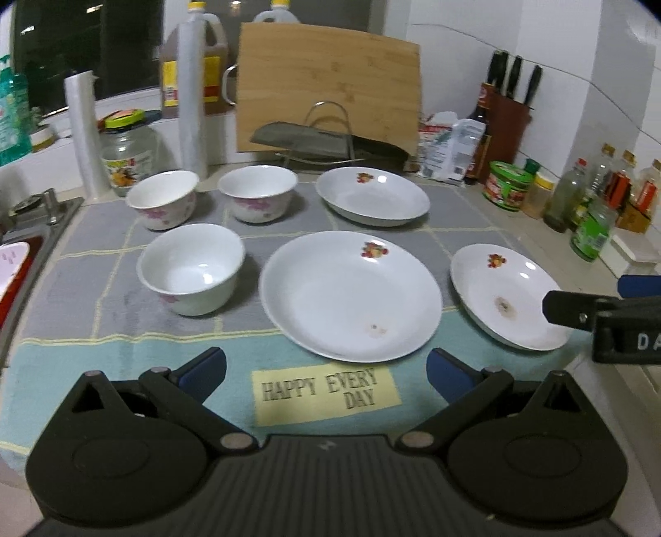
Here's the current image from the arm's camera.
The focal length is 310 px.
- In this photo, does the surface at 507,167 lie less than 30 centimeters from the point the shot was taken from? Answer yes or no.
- no
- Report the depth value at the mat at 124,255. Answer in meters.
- 0.333 meters
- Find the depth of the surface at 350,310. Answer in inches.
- 12.1 inches
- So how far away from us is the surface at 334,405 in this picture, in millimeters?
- 233 millimeters
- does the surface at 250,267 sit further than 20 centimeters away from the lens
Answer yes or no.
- yes
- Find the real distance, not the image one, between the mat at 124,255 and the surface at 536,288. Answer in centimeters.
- 55.0 centimeters
